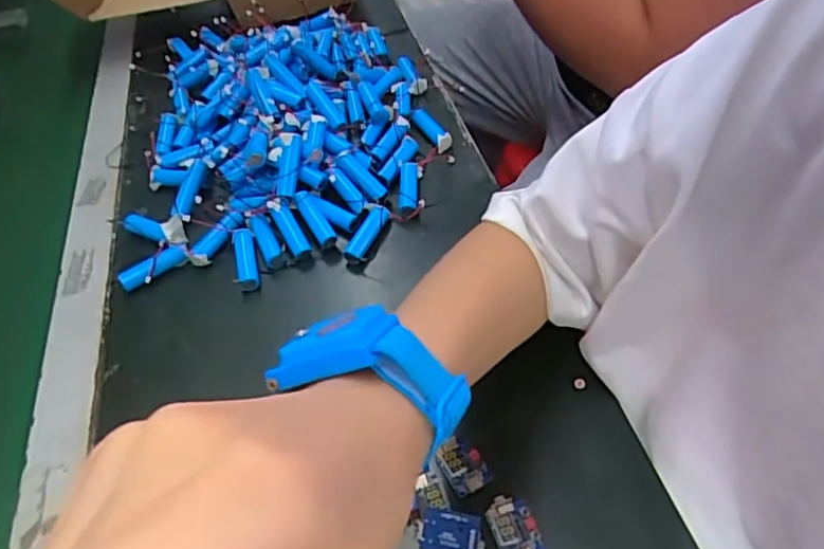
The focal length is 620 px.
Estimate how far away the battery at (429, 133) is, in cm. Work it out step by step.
Opposite edges: (414, 109), (449, 149)
True span ≈ 4.8 cm
Span in the image = √((449 − 414)² + (149 − 109)²) = 53 px
Depth = focal length × true span ÷ span in the image = 620 × 4.8 ÷ 53 = 56.2 cm
